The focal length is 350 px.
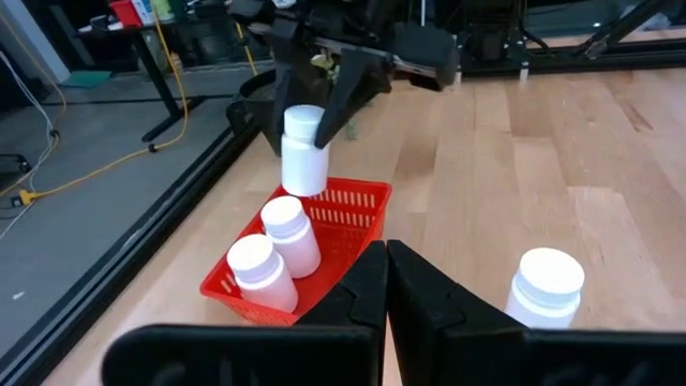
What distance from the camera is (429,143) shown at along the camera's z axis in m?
0.471

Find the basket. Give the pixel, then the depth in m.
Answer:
(354, 204), 0.345 m

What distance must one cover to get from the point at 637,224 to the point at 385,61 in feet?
0.907

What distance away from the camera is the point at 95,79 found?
3.788 metres

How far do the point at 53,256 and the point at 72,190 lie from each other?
2.124ft

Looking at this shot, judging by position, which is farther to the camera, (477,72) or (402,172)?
(477,72)

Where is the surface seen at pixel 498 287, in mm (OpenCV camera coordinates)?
(127, 76, 287)

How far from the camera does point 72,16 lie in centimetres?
347.5

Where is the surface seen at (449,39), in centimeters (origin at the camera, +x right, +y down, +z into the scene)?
(7.0, -10.7, 23.4)

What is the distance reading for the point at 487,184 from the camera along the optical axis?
38.8 cm

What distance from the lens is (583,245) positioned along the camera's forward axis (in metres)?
0.306

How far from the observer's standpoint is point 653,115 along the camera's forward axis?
44.3 cm

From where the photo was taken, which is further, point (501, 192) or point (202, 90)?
point (202, 90)

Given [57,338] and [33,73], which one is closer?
[57,338]

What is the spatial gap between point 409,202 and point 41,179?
2.921 m

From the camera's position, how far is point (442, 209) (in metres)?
0.369

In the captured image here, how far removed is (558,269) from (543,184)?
0.628 feet

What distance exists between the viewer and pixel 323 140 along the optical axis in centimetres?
27.1
